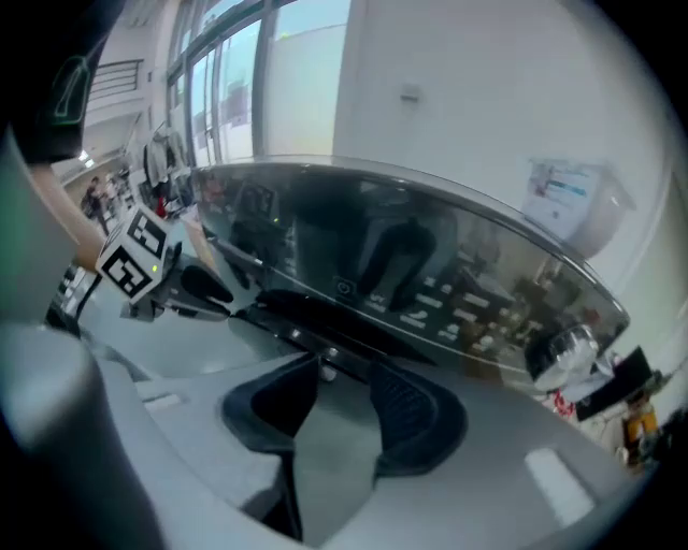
1. Tell me how far it is between the surface at x=397, y=191 and the surface at x=445, y=361. Give it in inches. A rough figure will do. Return JSON.
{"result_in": 5}
2. Along the viewing direction, how far away is the surface at x=445, y=361? Give it in inches. A rough figure will do. Return JSON.
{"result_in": 4}
3. How far is the surface at x=290, y=138 from where the picture was taken? Give it in inches. A rough figure will do. Return JSON.
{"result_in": 43}
4. farther from camera: the surface at x=397, y=191 than the surface at x=208, y=294? Return JSON.
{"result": false}
5. what depth is the surface at x=196, y=262 at
Give it in inches. A rough figure will do. Return JSON.
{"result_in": 8}
6. So how far away from us is the surface at x=312, y=136 in this picture? Give it in inches. A rough figure will do. Return JSON.
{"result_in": 40}
7. please estimate depth for the surface at x=323, y=144
Give it in inches. A rough figure will do. Return JSON.
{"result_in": 41}
